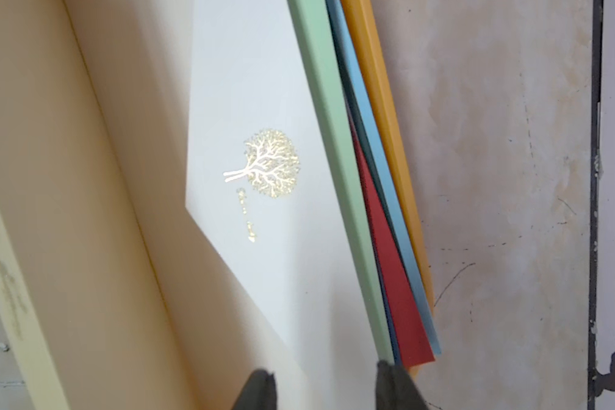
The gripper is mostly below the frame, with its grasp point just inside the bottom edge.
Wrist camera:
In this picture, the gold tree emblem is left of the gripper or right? Left
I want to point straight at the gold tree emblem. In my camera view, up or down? Up
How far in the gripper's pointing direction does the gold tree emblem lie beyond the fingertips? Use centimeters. 7.4 centimetres
